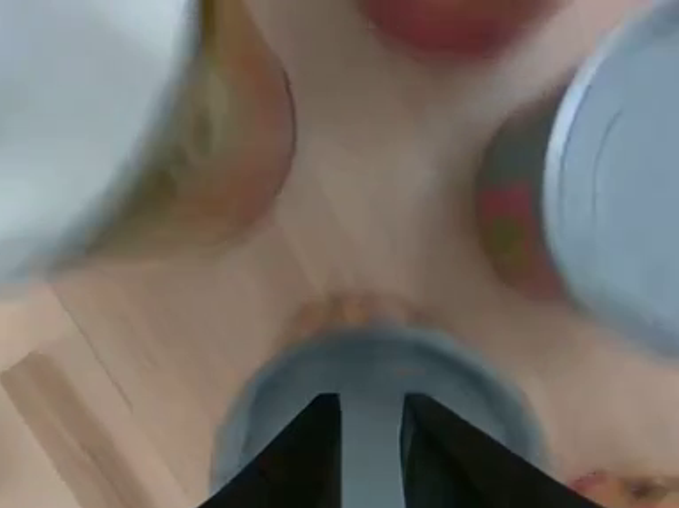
The sideways and vertical offset from the gripper's axis to the can @ (676,202) is five centimetres right and four centimetres up.
The distance between the camera and the can @ (676,202) comes out to ten centimetres.
